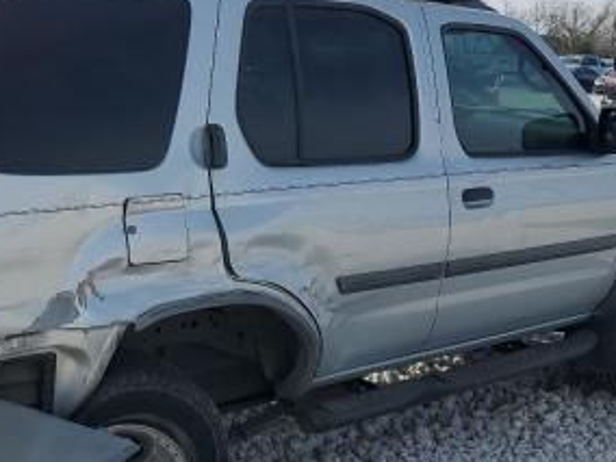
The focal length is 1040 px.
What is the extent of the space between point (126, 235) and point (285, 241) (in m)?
0.64

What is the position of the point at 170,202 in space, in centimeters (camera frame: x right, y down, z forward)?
(-42, -9, 317)

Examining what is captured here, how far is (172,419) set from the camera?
10.7 ft

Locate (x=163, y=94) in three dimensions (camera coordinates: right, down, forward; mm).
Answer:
(-447, -424, 3200)

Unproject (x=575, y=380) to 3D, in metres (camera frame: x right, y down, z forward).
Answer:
(1.40, 0.79, 5.68)

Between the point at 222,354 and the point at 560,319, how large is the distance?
191 cm

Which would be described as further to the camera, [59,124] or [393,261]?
[393,261]

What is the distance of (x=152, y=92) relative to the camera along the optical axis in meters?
3.17

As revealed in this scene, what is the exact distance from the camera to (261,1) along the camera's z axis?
352 cm

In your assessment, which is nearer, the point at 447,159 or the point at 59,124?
the point at 59,124

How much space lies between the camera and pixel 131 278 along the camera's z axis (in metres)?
3.09

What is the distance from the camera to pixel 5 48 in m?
2.84

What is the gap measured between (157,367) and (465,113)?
1.74m

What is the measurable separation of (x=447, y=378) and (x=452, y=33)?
1405 mm

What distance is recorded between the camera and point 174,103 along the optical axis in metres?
3.22

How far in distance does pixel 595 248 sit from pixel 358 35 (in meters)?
1.71

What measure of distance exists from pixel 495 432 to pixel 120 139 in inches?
102

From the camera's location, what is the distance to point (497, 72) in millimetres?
4528

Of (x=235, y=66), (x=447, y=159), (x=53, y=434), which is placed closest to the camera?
(x=53, y=434)

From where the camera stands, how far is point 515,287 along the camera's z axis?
458 cm

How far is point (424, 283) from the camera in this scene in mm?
4095

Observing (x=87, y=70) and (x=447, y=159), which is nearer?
(x=87, y=70)

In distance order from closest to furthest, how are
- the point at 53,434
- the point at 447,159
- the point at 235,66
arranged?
the point at 53,434, the point at 235,66, the point at 447,159
